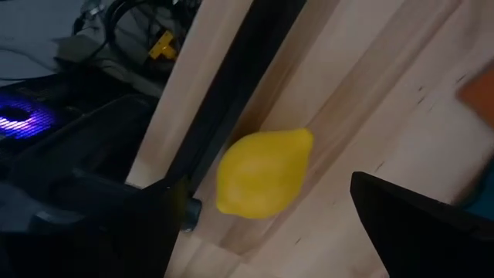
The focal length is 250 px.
### From this photo, how wide is the lemon in centimetres?
4.5 cm

### Which one's further back, the purple glow or the lemon?
The purple glow

